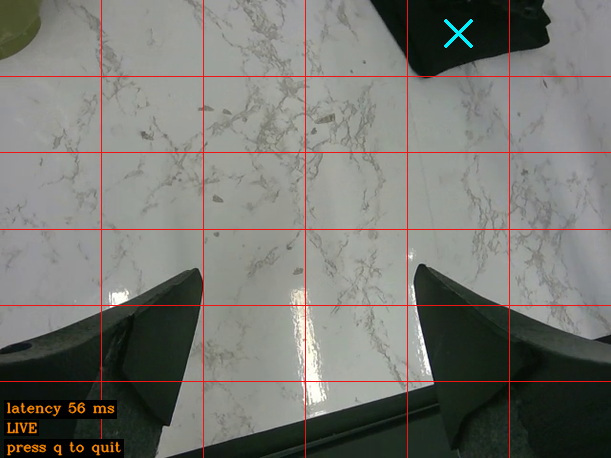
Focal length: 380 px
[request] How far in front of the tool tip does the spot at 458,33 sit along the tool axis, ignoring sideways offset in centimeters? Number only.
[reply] 39.9
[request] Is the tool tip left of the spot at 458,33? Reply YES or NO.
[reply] YES
